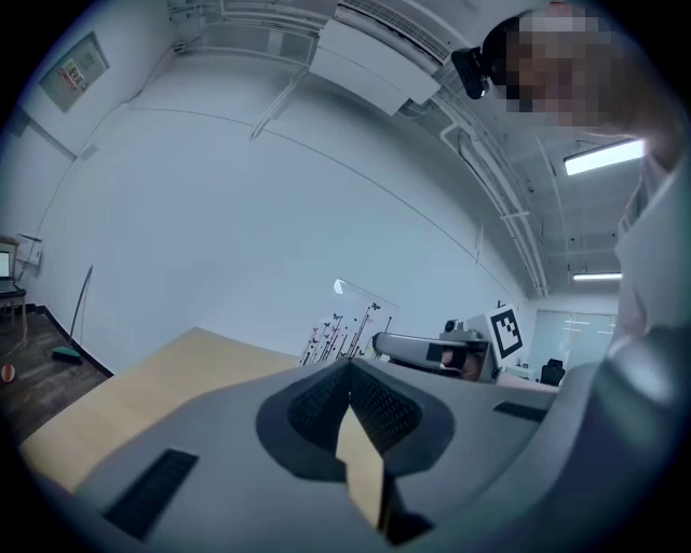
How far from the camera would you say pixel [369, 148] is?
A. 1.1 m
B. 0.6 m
A.
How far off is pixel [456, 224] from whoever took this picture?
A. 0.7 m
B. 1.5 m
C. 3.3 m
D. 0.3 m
B.
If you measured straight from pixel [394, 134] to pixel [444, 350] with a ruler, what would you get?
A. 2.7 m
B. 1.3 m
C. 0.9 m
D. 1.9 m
D.
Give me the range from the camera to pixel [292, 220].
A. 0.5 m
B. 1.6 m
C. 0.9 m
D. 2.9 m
C.
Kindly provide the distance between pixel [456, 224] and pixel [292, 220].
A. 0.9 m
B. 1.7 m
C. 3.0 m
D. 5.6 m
B.
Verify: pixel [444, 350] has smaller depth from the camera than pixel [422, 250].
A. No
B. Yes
B.
